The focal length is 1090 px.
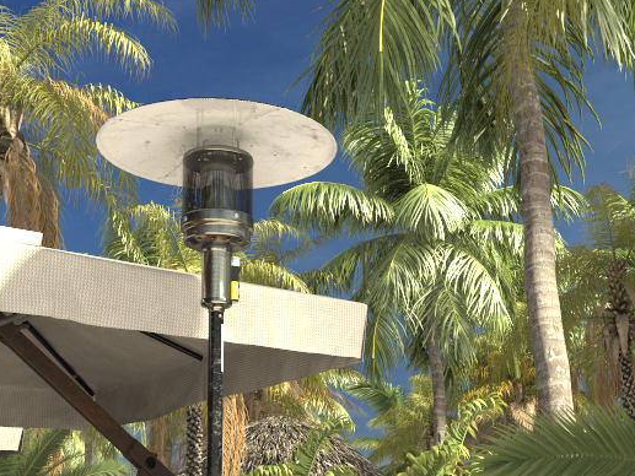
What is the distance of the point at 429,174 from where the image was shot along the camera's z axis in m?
30.1

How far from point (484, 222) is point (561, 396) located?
17961mm

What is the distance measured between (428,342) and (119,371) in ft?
87.2

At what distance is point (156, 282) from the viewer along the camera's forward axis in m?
3.54

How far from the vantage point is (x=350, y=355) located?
12.8ft

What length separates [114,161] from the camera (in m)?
3.36

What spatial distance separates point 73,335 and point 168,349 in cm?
48

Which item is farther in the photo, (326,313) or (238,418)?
(238,418)

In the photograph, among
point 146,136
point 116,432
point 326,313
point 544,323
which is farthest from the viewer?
point 544,323

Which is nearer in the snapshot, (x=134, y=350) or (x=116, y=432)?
(x=116, y=432)

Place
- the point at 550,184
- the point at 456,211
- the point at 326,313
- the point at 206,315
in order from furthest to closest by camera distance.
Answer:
the point at 456,211 → the point at 550,184 → the point at 326,313 → the point at 206,315

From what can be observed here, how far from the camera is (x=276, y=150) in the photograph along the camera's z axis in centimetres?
334

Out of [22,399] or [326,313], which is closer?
[326,313]

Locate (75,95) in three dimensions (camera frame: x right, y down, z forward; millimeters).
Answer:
(-3783, -2228, 17505)

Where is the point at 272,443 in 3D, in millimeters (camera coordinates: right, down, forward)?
(-956, 4327, 22761)

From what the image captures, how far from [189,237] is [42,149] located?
16.8m

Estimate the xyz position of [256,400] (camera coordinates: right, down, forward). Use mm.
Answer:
(-1637, 4348, 28989)

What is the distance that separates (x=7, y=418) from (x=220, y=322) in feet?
9.49

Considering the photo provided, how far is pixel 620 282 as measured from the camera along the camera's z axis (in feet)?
65.2

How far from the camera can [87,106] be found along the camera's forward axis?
17014mm

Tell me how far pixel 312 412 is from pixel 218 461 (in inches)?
2188

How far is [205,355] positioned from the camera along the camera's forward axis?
4954mm

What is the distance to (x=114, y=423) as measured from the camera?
15.1 feet
